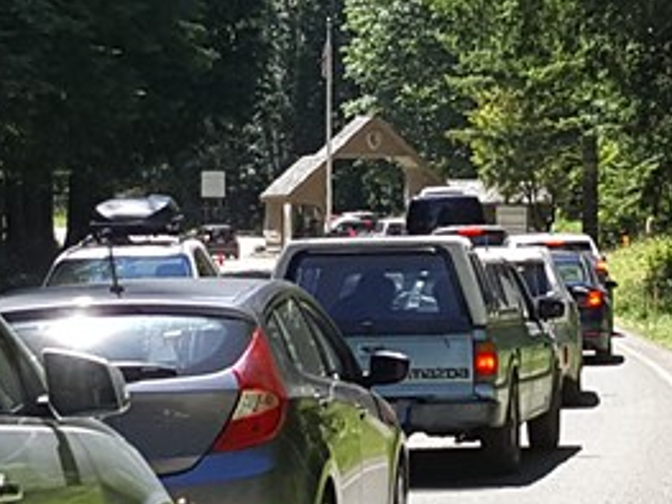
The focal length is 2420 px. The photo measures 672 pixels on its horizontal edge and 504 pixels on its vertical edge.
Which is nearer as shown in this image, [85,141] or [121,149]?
[85,141]

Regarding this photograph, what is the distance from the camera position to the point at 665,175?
61.6m

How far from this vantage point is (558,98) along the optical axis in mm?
65961

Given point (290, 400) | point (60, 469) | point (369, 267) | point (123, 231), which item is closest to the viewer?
point (60, 469)

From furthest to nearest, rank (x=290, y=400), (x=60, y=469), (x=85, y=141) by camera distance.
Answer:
(x=85, y=141) > (x=290, y=400) > (x=60, y=469)

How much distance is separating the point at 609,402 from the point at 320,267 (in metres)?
9.90

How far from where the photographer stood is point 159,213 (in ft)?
112

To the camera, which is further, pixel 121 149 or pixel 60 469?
pixel 121 149

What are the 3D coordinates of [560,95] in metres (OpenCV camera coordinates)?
(5.91, -4.10, 63.56)

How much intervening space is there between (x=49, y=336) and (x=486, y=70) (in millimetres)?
62564

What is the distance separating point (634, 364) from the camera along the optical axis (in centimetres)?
3591

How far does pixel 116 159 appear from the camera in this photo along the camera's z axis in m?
57.0

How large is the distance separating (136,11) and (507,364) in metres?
29.6

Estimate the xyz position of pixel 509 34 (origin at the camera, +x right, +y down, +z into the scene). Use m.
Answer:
(4.14, -5.18, 57.72)

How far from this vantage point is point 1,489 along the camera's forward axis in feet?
19.3

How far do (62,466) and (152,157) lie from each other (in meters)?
55.2

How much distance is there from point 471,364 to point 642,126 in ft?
133

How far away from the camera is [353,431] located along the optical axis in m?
12.2

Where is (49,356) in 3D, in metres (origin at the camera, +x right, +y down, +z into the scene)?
(-0.78, 0.28, 6.62)

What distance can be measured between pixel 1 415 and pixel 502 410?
41.7 ft

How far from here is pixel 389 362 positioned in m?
12.5

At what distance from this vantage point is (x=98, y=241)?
82.8 ft

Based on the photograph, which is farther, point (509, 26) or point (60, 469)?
point (509, 26)
